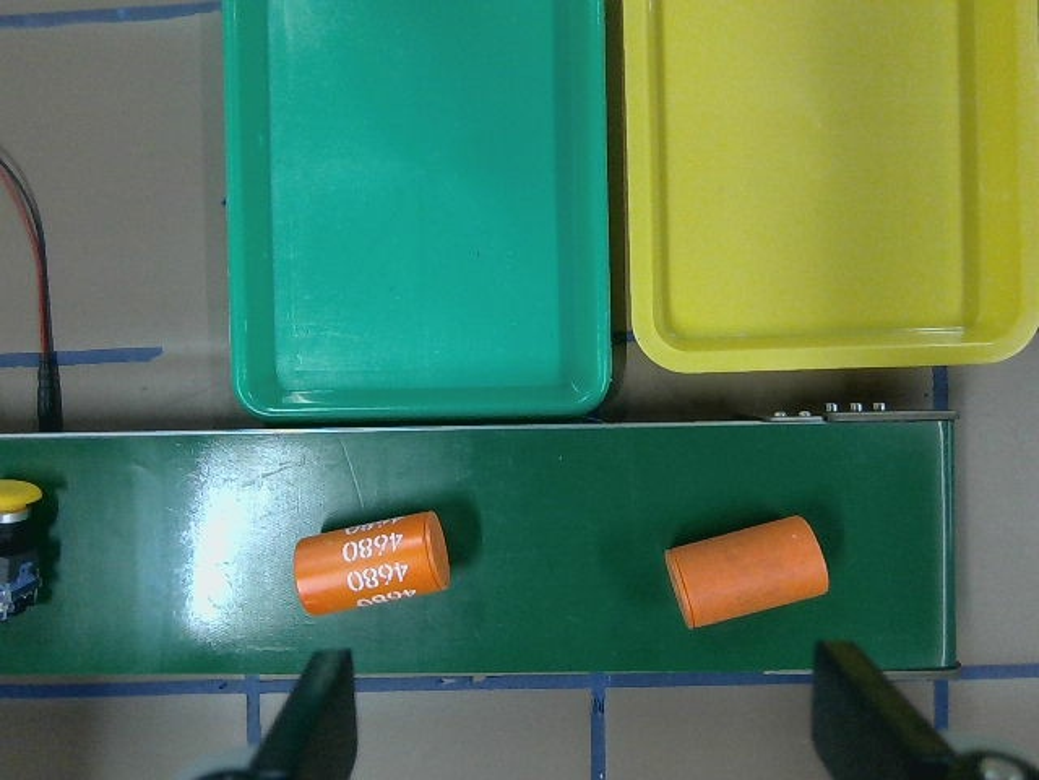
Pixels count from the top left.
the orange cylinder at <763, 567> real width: 45 mm
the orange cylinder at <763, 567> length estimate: 87 mm
